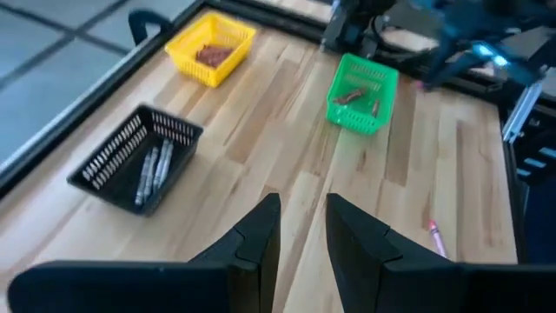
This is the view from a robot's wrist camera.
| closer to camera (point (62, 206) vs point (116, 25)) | Point (62, 206) |
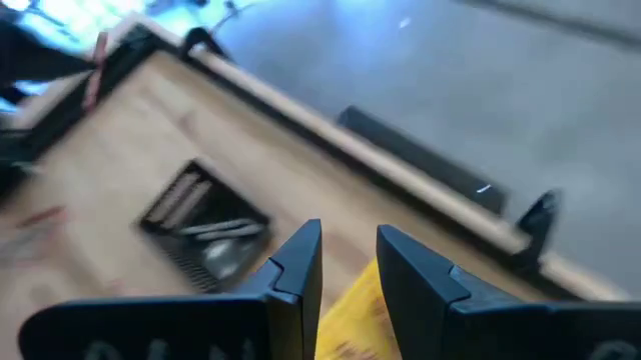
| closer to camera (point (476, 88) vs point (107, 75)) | Point (107, 75) |
